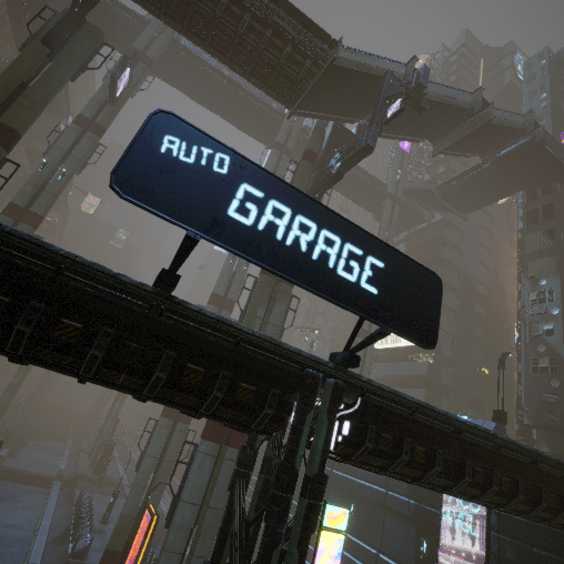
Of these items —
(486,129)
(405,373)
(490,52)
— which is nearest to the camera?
(486,129)

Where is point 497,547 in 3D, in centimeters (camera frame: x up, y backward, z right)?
(-1175, -1605, 963)

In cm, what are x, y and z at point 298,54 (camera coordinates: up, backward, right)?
(1285, -1937, 94)

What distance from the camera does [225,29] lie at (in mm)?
18184

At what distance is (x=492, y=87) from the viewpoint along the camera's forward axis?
54681 millimetres

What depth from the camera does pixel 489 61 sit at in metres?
58.3

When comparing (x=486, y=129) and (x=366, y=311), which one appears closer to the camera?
(x=366, y=311)

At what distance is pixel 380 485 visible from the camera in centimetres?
2312

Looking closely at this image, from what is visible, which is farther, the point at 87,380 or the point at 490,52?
the point at 490,52

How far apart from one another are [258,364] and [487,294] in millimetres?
47835

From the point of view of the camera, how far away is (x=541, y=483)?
12.8 meters

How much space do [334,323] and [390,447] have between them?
57.7 metres

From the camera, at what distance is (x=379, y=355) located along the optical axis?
151 ft

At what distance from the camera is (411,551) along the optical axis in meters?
19.8

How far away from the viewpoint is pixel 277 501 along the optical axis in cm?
874

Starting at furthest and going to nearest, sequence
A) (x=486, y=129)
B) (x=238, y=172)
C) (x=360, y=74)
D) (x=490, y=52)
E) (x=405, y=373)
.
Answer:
(x=490, y=52), (x=405, y=373), (x=486, y=129), (x=360, y=74), (x=238, y=172)

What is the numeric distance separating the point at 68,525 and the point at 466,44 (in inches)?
3364

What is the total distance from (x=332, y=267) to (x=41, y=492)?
44.6m

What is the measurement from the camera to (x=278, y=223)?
7.18 meters

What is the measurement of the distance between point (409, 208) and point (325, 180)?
29516mm

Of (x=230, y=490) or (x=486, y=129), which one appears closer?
(x=230, y=490)

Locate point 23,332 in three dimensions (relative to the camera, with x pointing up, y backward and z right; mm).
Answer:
(-917, -6891, -4802)

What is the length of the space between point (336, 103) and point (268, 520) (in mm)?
23486
